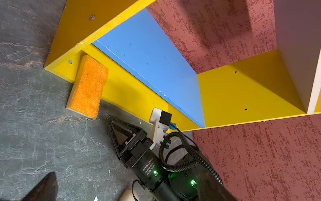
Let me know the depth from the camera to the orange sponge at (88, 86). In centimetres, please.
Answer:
Roughly 34.3 centimetres from the viewpoint.
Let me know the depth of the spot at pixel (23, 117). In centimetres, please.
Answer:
Roughly 24.3 centimetres from the viewpoint.
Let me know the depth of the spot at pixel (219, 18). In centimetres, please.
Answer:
Roughly 59.1 centimetres from the viewpoint.
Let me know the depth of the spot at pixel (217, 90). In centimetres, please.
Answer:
Roughly 64.1 centimetres from the viewpoint.
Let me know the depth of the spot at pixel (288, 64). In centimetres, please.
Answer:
Roughly 51.3 centimetres from the viewpoint.
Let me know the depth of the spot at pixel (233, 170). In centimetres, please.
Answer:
Roughly 85.8 centimetres from the viewpoint.
